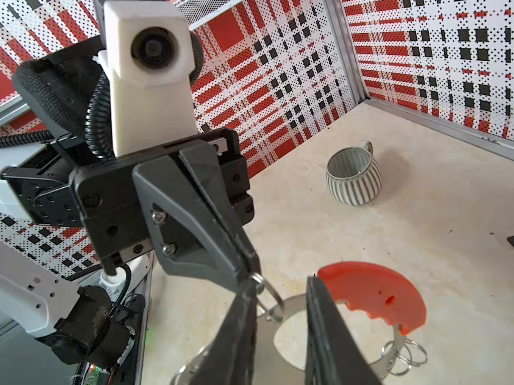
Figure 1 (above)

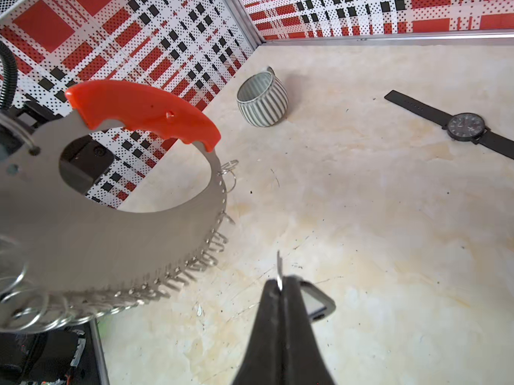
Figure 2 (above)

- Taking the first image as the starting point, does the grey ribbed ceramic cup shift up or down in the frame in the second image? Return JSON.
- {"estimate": "up"}
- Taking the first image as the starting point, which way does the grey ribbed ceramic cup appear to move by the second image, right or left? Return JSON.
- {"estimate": "left"}
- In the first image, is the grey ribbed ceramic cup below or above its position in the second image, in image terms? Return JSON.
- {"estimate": "below"}
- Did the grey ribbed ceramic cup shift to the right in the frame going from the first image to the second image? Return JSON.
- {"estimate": "no"}
